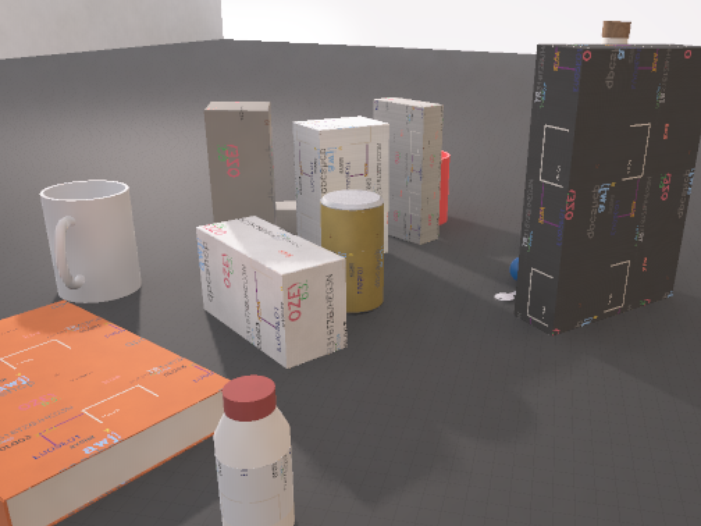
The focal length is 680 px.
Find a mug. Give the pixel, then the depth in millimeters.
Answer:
(92,240), 750 millimeters

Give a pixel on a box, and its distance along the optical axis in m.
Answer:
(413, 167), 0.911 m

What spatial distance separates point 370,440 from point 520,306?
0.266 metres

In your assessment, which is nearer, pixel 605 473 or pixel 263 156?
pixel 605 473

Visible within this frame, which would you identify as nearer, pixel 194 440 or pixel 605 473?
pixel 605 473

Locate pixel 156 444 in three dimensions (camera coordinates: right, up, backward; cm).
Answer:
(-13.5, -12.8, -49.9)

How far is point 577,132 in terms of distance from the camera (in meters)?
0.603

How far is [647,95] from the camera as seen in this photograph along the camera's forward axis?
63.4cm

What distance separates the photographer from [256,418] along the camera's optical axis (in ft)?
1.309

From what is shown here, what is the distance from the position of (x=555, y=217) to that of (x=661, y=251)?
17.3cm

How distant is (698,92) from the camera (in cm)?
67.2

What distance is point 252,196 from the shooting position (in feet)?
2.654

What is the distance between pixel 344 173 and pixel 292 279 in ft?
0.887

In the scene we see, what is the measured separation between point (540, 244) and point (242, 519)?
39.6cm

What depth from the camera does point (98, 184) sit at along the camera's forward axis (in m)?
0.810

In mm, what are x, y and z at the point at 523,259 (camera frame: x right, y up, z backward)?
(180, 4, -692)

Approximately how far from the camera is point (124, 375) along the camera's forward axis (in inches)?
21.89

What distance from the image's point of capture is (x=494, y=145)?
1.611m
